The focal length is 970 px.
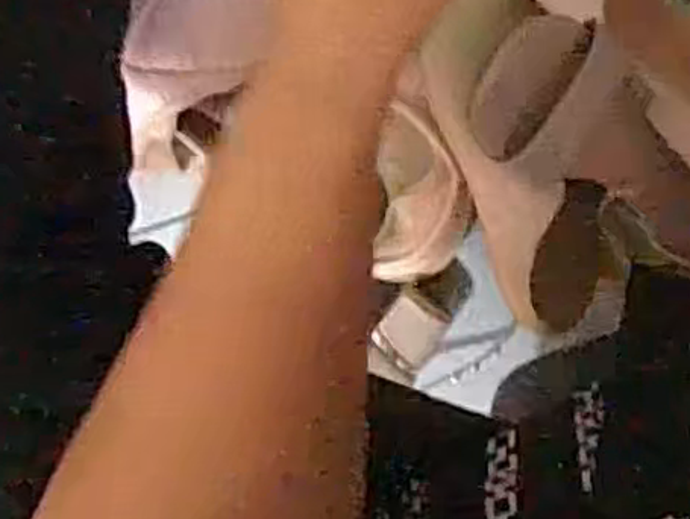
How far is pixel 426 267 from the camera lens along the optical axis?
670 mm

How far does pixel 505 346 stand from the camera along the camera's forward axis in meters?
0.666

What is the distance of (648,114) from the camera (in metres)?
0.512

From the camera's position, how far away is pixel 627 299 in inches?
21.67

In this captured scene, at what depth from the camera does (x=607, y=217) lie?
54.1cm

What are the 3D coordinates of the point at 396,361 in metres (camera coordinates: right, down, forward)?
(0.038, 0.068, 0.673)

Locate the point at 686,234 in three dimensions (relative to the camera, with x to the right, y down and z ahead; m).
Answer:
(0.192, -0.013, 0.526)

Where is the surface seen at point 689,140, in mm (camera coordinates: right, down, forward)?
(189, -64, 509)

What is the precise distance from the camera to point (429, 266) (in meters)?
0.671

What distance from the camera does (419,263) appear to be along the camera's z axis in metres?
0.668

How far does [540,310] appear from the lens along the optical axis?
1.903 ft

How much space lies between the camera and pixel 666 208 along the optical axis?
0.526 meters
